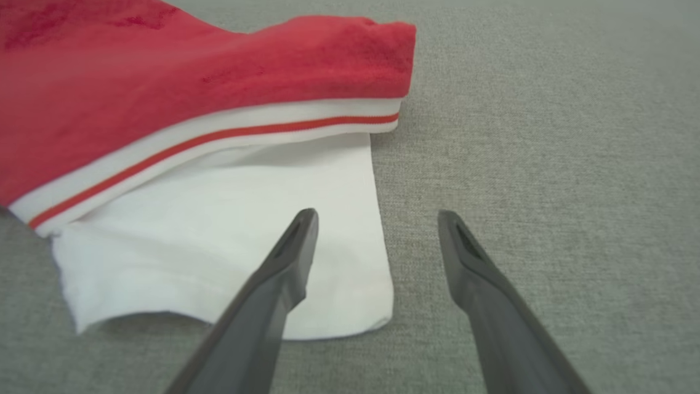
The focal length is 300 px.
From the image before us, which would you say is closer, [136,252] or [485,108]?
[136,252]

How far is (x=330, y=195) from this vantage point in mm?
134

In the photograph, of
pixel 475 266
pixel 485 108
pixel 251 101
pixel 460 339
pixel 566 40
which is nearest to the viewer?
pixel 475 266

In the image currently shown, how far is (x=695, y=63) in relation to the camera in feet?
0.685

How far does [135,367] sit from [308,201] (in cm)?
8.1

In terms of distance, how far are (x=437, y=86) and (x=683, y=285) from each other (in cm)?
14.5

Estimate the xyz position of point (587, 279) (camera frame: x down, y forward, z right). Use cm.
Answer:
(3.1, 10.9, 8.9)

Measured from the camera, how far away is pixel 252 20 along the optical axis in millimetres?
240

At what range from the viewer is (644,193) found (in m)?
0.130

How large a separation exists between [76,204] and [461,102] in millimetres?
186

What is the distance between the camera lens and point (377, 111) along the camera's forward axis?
130 millimetres

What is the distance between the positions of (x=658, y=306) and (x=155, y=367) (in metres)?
0.177

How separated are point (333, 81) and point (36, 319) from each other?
0.140 m

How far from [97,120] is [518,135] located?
0.185m

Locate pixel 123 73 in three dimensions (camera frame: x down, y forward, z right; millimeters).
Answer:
(-47, 117, -86)

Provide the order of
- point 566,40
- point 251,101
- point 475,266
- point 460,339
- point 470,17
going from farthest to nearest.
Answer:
point 470,17, point 566,40, point 251,101, point 460,339, point 475,266

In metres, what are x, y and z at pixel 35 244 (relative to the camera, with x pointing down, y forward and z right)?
(0.020, 0.127, -0.130)

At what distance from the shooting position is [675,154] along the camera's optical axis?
0.476 ft

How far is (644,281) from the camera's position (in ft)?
0.353

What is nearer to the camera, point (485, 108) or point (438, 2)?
point (485, 108)

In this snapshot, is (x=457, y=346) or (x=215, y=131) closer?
(x=457, y=346)

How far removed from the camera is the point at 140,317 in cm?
11.0

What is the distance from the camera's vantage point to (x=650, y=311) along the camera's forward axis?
3.98 inches
